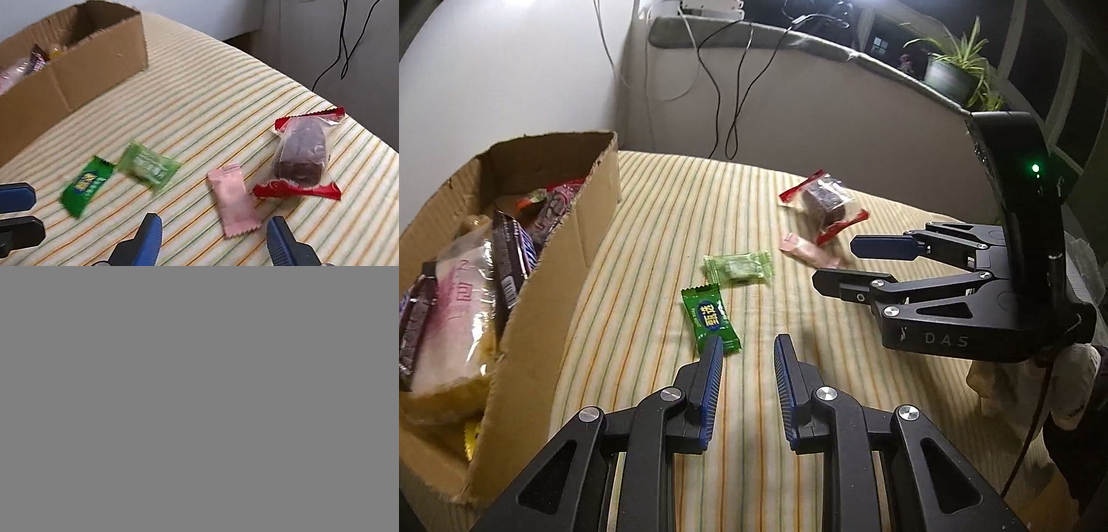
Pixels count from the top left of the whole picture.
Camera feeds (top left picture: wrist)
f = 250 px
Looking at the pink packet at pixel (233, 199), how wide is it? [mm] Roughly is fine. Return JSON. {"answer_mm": 23}
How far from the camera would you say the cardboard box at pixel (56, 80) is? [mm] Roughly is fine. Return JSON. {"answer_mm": 174}
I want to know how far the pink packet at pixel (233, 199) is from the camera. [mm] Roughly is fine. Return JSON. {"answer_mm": 153}
